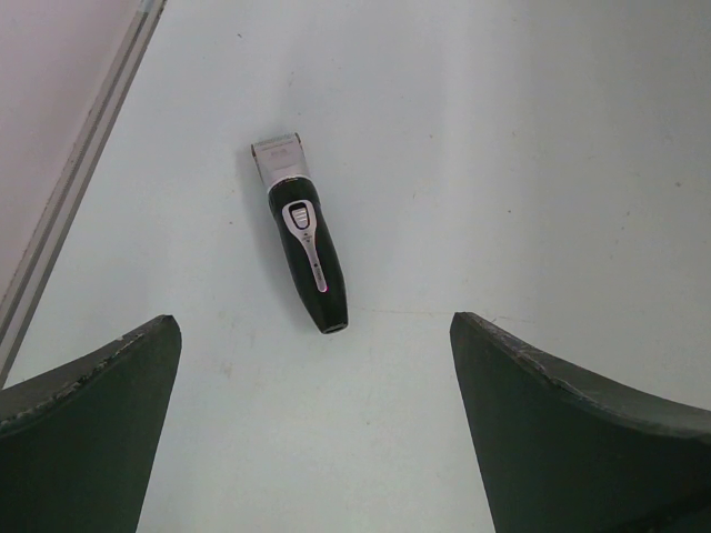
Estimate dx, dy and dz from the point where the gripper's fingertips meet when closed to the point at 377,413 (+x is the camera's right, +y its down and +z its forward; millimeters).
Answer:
(28, 87, 196)

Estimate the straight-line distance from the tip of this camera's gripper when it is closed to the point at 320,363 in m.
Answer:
0.217

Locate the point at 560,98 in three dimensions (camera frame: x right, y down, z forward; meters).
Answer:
(0.195, -0.161, 0.471)

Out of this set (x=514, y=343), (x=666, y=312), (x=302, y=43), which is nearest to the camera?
(x=514, y=343)

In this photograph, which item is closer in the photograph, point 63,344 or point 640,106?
point 63,344

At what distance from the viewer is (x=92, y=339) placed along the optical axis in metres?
0.362

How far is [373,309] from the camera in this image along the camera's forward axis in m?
0.378

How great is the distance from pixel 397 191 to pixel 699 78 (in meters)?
0.323

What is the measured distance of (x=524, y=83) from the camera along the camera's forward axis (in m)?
0.479

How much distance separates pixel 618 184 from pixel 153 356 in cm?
42.7

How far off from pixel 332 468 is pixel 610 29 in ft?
1.673

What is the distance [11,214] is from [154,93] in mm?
180

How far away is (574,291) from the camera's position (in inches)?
15.27

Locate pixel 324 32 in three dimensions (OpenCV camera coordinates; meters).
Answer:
(-0.033, -0.249, 0.506)

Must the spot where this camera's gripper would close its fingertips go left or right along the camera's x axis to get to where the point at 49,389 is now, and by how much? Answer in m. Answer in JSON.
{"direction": "left", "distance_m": 0.043}

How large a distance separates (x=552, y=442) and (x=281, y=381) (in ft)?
0.933

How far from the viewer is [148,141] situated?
0.443 m

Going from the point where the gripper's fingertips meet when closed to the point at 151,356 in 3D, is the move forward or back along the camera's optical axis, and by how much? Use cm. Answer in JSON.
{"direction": "back", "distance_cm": 2.8}

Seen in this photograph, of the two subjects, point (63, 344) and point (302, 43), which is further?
point (302, 43)

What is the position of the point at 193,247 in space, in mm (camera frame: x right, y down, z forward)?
(-138, -16, 397)

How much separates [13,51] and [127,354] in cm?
44.1

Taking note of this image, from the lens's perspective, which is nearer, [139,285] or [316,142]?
[139,285]

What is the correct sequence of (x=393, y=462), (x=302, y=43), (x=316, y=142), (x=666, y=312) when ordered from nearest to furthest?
(x=393, y=462)
(x=666, y=312)
(x=316, y=142)
(x=302, y=43)

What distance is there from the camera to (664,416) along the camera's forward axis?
0.072m

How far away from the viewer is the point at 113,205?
0.413 meters

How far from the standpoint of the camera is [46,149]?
0.452 m

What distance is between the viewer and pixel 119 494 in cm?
10.1
